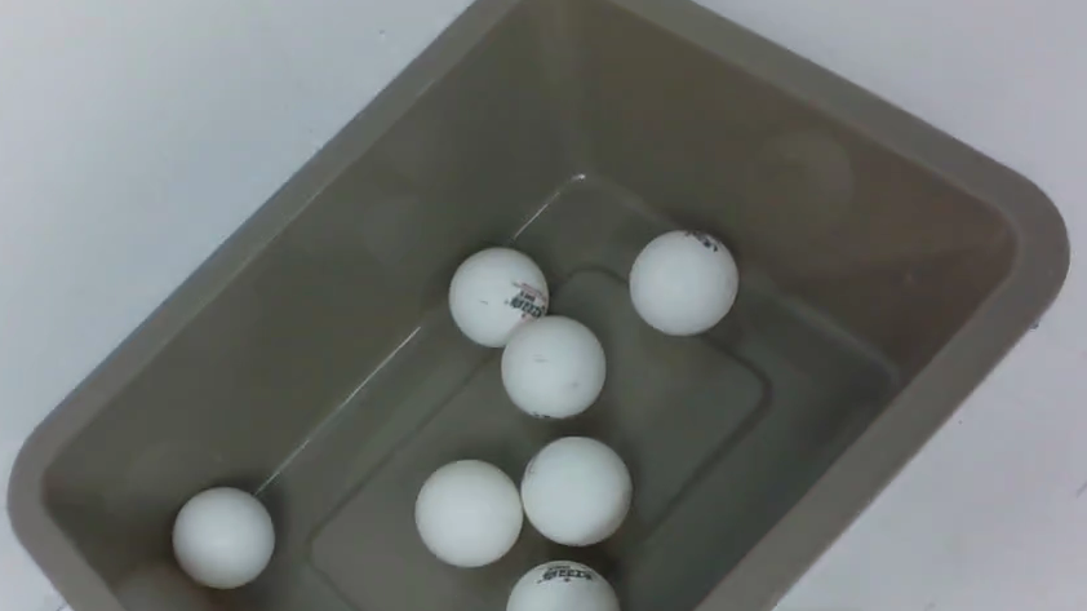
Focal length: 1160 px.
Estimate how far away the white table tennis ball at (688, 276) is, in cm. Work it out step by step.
Physical size ≈ 3.8 cm
Edge pixels: (645, 320), (721, 244)
Size in pixels = sqrt((721 - 645)^2 + (320 - 244)^2) = 107 px
Depth = focal length * physical size / size in pixels = 1160 * 3.8 / 107 = 41.2 cm
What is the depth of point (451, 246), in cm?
48.9
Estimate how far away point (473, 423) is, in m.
0.47
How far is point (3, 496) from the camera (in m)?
0.43
